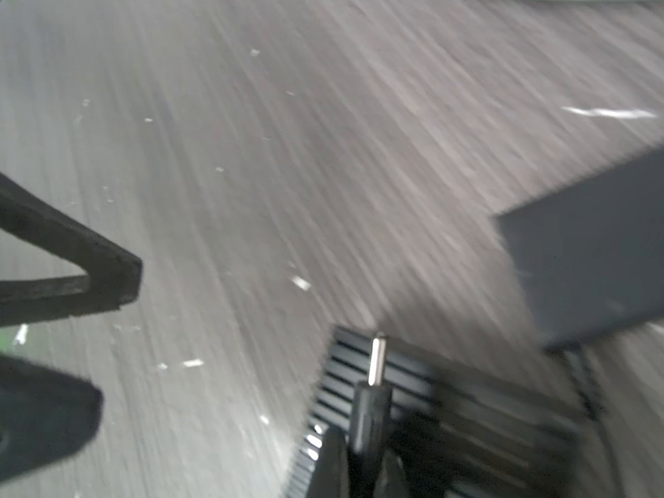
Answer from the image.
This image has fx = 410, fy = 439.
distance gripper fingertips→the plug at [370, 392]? About 25 millimeters
